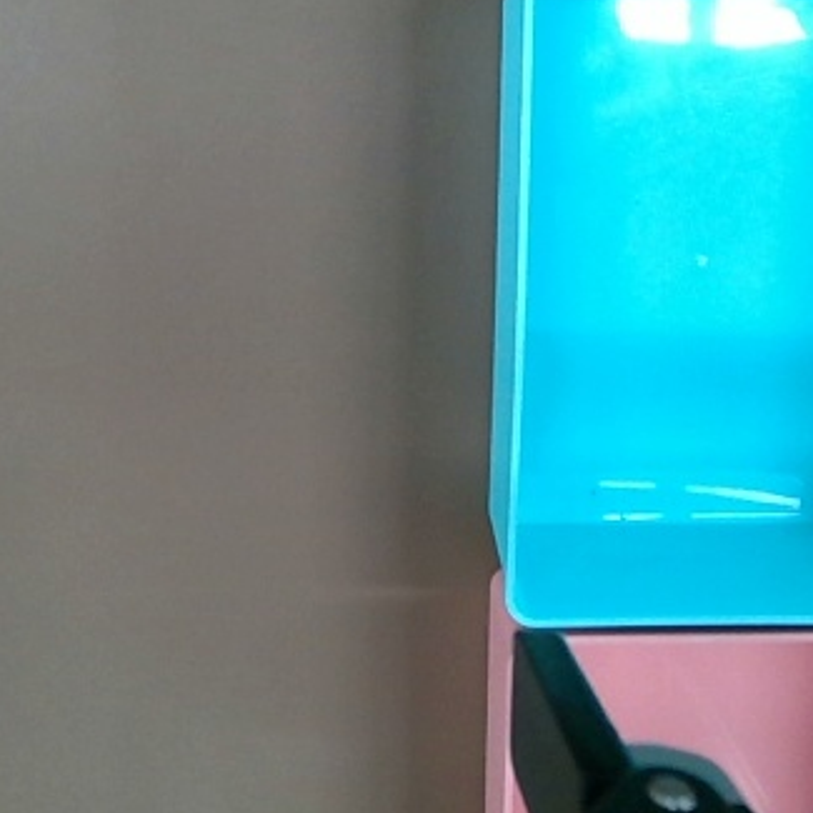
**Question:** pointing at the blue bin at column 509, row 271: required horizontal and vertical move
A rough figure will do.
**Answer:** right 113 millimeters / up 38 millimeters

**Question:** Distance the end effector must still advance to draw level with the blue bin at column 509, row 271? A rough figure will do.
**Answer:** about 307 millimeters

